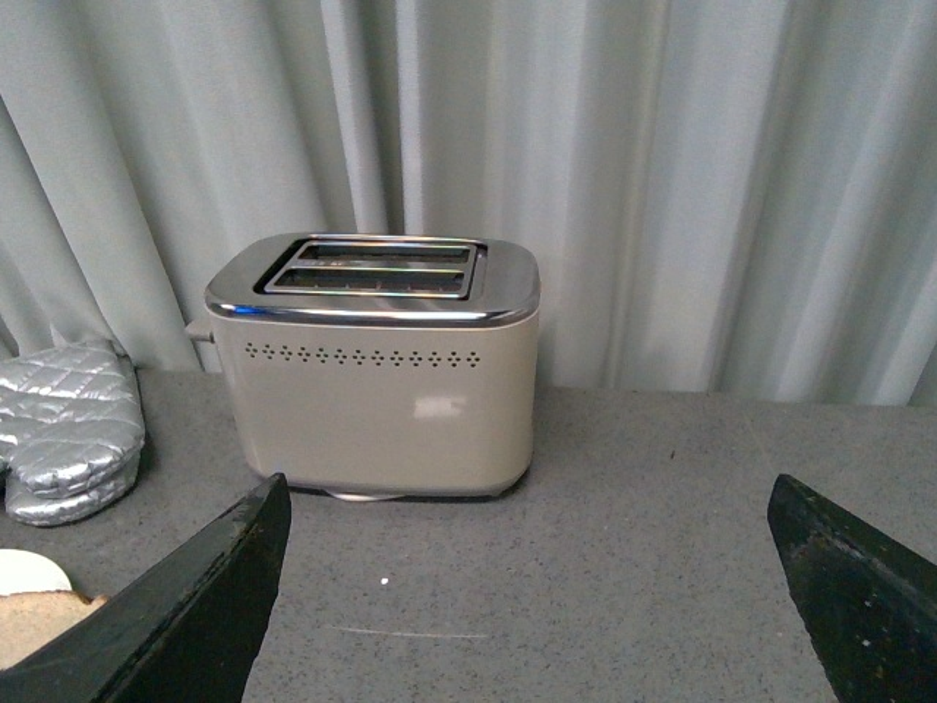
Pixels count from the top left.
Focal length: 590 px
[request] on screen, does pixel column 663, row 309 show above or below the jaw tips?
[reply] Above
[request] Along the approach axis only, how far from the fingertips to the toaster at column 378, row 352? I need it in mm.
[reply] 283 mm
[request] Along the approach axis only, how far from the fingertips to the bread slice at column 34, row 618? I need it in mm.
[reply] 168 mm
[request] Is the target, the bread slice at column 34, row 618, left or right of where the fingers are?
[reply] Left
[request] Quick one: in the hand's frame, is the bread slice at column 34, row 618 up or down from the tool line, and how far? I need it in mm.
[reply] Down: 271 mm
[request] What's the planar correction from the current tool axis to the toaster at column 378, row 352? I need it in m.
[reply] Left: 0.073 m, then down: 0.133 m
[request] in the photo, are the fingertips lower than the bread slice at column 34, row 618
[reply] No
